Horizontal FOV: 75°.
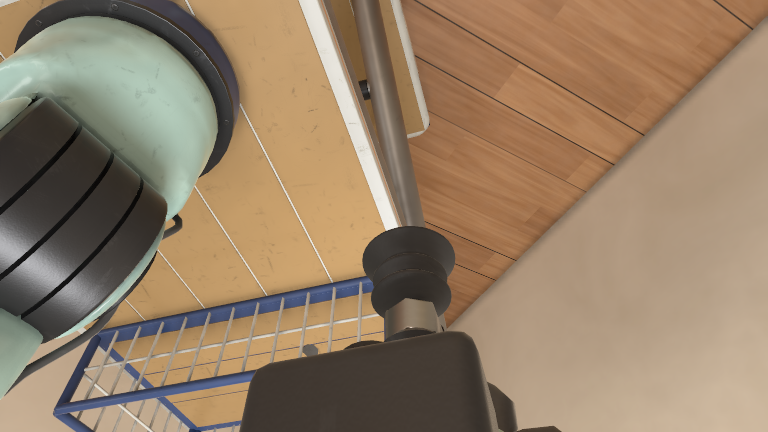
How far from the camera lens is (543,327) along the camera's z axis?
5.580 ft

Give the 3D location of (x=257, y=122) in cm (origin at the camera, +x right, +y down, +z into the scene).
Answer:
(-12.1, -8.9, 47.8)

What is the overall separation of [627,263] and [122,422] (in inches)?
63.22

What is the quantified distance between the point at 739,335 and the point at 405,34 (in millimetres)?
1047

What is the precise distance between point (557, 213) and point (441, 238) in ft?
5.920

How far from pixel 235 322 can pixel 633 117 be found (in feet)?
4.637

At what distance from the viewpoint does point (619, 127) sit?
1595 millimetres

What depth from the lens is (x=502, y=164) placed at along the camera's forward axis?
1.684 meters

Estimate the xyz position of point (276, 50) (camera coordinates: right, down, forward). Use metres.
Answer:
(-0.093, -0.143, 0.433)

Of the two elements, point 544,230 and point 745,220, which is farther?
point 544,230

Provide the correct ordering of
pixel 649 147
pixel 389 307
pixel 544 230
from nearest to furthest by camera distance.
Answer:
1. pixel 389 307
2. pixel 649 147
3. pixel 544 230

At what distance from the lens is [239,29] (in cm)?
42.1

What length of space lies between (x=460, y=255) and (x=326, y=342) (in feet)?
4.363

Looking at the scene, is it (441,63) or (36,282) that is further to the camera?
(441,63)

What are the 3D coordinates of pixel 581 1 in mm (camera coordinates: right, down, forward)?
(530, -575, 1345)

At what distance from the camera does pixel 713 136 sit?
138.2cm

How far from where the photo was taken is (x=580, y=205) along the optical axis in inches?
69.50

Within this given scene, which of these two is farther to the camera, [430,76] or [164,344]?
[430,76]

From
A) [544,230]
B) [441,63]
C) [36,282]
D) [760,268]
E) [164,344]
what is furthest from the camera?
[544,230]

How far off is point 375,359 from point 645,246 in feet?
5.177

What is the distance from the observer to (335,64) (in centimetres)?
44.3

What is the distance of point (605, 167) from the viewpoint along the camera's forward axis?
1695 mm

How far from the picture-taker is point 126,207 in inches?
11.63
